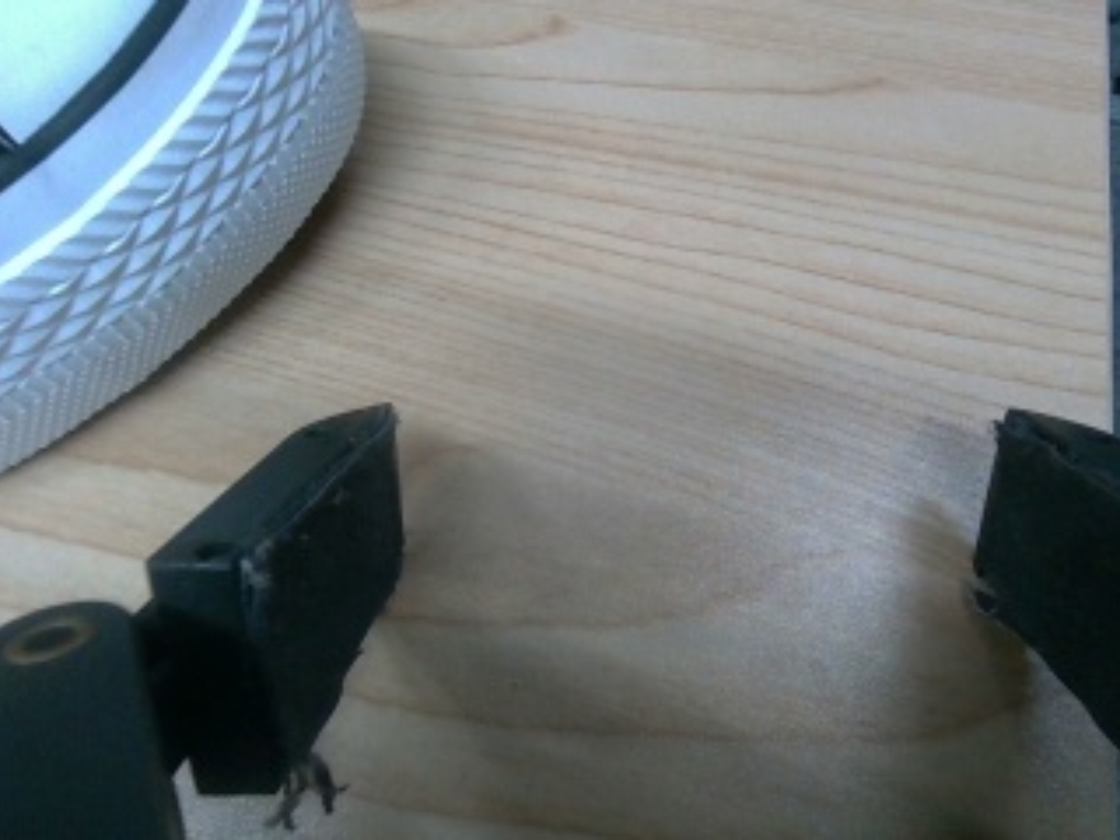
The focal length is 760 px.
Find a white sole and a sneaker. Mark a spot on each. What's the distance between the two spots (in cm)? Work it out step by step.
White sole: pixel (12, 358), depth ≈ 9.5 cm
Sneaker: pixel (113, 134), depth ≈ 9.1 cm
Offset across the image ≈ 3.1 cm
Depth offset = 9.5 - 9.1 = 0.4 cm
Distance = sqrt(offset across the image^2 + depth offset^2) = sqrt(3.1^2 + 0.4^2) = 3.1 cm
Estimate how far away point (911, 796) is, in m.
0.09
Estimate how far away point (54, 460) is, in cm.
11.2
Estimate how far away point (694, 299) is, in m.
0.12
